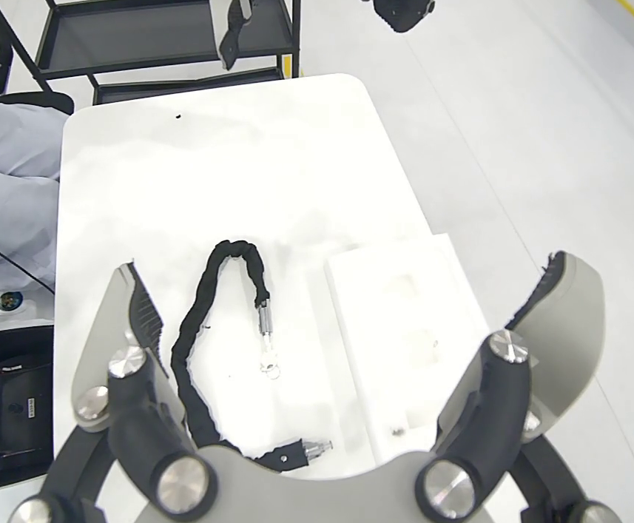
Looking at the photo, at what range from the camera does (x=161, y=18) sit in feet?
3.51

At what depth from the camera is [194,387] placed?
485 millimetres

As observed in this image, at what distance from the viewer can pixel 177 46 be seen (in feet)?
3.33

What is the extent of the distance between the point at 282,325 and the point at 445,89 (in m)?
1.59

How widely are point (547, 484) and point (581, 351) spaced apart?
3.0 cm

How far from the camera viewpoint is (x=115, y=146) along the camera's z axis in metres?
0.64

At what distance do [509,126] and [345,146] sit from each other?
130.6 centimetres

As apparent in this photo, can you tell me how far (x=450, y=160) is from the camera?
57.57 inches

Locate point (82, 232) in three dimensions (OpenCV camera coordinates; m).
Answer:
(-0.375, -0.044, 0.566)

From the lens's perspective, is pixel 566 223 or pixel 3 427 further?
pixel 566 223

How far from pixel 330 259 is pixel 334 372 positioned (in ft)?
0.53

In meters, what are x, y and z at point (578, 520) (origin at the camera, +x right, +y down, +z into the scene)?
(0.052, 0.052, 0.066)

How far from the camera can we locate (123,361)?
86mm

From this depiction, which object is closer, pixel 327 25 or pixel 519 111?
pixel 519 111

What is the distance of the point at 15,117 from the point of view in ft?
2.36

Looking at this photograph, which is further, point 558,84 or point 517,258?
point 558,84

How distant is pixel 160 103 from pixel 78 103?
109.0 cm

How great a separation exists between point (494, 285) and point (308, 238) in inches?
36.40

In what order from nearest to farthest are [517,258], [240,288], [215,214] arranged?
[240,288]
[215,214]
[517,258]

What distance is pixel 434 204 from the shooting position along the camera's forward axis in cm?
136.4

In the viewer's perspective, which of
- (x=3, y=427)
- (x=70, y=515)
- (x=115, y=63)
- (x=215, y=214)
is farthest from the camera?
(x=115, y=63)

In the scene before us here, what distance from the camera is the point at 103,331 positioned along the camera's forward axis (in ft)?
0.32

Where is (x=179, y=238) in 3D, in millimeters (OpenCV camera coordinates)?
(-223, -34, 572)
